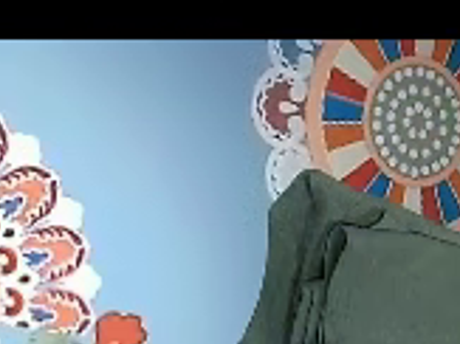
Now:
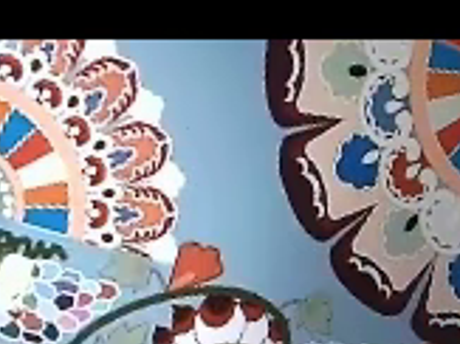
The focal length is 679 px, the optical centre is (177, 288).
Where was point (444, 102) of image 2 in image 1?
[343, 152]
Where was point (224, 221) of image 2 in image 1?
[141, 288]
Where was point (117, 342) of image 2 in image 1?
out of view
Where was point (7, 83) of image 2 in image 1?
out of view
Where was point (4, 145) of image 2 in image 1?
out of view
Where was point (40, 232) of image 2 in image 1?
out of view
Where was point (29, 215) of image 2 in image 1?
out of view
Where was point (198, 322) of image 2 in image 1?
out of view
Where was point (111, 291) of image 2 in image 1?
out of view
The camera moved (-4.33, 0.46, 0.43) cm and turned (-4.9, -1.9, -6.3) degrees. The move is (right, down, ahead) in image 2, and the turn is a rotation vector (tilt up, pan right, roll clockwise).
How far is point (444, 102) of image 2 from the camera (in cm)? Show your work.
Match in image 1: (343, 152)
Lens distortion: small
Corrected for the turn = (343, 152) rotated by (4.9, 1.9, 6.3) degrees = (388, 110)
Parallax in x = 388 − 444 = -56 px
Pixels from centre = 388 − 177 = 211 px
Depth = (focal length × move right − pixels from centre × move ahead) / parallax = (679 × (-4.33) − 211 × 0.43) / (-56) = (-2940.07 − 90.73) / (-56) = -3030.8 / (-56) = 54.1 cm
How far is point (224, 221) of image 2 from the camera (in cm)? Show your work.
Match in image 1: (141, 288)
Lens distortion: small
Corrected for the turn = (141, 288) rotated by (4.9, 1.9, 6.3) degrees = (167, 227)
Parallax in x = 167 − 224 = -57 px
Pixels from centre = 167 − 177 = -10 px
Depth = (focal length × move right − pixels from centre × move ahead) / parallax = (679 × (-4.33) − (-10) × 0.43) / (-57) = (-2940.07 − (-4.3)) / (-57) = -2935.77 / (-57) = 51.5 cm
